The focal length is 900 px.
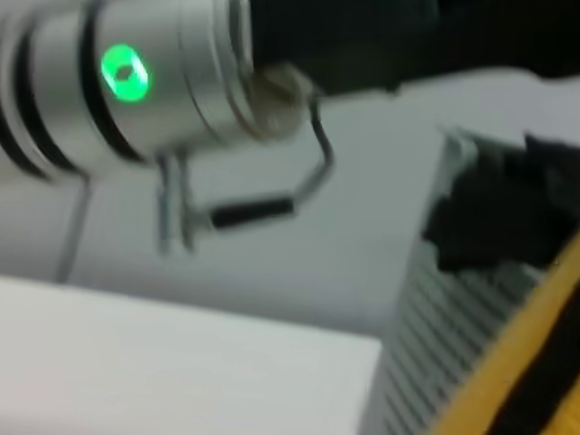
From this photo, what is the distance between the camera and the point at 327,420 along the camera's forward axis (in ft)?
1.884

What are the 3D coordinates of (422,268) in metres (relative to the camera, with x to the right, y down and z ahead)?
(0.071, 0.028, 0.482)

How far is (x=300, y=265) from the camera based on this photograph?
0.734m

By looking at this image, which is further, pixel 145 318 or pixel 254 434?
pixel 145 318

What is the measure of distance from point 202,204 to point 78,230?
3.63 inches

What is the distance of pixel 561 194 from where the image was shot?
1.246 ft

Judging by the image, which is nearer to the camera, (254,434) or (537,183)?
(537,183)

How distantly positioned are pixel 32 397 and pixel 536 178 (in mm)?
283

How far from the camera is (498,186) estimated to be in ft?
1.318

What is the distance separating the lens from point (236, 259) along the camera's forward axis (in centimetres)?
71.7

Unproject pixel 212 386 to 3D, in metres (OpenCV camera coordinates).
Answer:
(-0.048, 0.105, 0.570)

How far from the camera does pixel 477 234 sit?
1.276ft

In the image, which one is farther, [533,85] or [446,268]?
[533,85]

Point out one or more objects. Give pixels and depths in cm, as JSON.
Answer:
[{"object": "box", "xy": [439, 331], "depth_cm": 45.2}]

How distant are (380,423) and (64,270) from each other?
29.3 cm

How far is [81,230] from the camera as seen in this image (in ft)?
2.220

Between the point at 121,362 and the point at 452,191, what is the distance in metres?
0.253

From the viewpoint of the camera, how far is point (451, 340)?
17.28 inches
